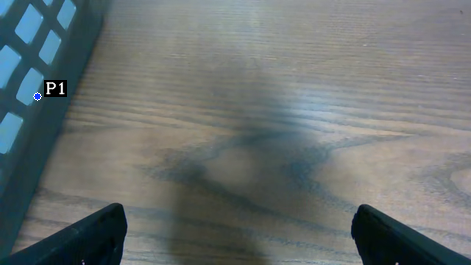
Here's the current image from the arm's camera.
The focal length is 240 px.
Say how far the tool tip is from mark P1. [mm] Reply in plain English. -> Distance is 184 mm.
